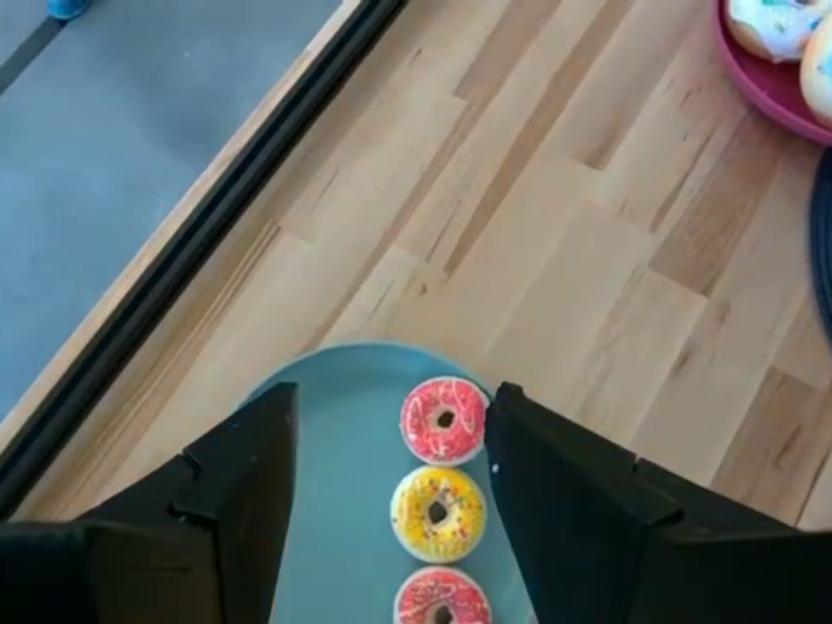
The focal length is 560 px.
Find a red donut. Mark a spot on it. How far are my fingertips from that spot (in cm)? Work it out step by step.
Where the fingertips would meet: pixel (401, 415), depth ≈ 11.0 cm
Red donut: pixel (439, 598), depth ≈ 27.7 cm
Ahead = object depth − fingertip depth = 27.7 − 11.0 = 16.7 cm
Right of the fingertips ≈ 3.5 cm
Down from the fingertips ≈ 12.1 cm
Total distance = √(ahead² + right² + down²) = √(16.7² + 3.5² + 12.1²) = 20.9 cm
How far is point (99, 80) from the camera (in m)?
1.53
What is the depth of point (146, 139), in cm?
145.6
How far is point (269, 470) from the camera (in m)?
0.08
